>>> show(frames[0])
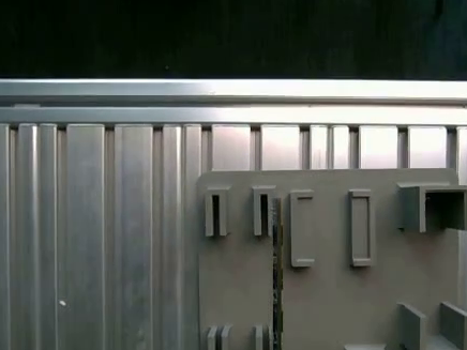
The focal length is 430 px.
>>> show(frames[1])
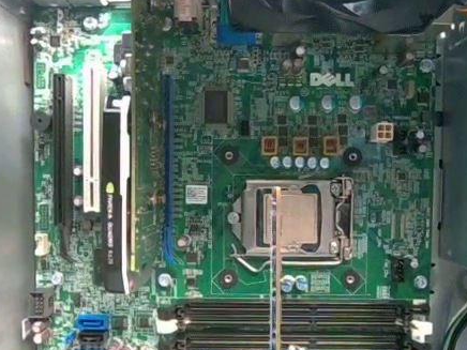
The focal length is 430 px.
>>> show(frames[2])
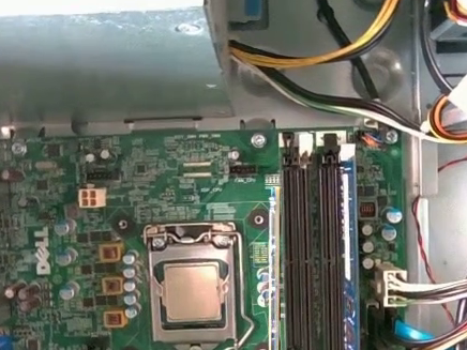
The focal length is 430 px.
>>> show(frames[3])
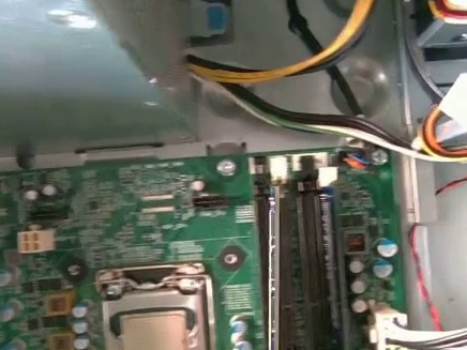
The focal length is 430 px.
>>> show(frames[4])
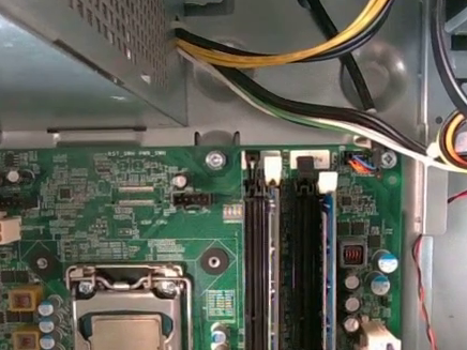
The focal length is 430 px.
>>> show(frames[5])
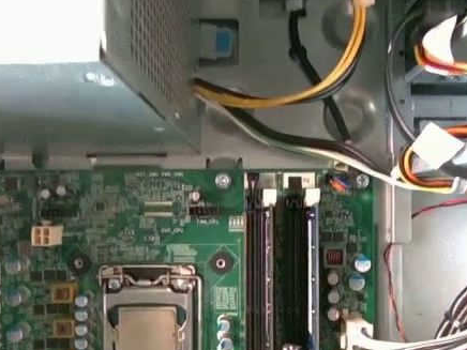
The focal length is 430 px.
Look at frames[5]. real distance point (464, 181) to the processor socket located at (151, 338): 0.170 m
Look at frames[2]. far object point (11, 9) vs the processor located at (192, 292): the processor located at (192, 292)
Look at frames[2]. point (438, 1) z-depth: 0.206 m
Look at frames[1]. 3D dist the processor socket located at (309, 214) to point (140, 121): 0.113 m
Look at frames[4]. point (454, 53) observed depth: 0.181 m
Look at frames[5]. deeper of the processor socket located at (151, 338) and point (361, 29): the processor socket located at (151, 338)
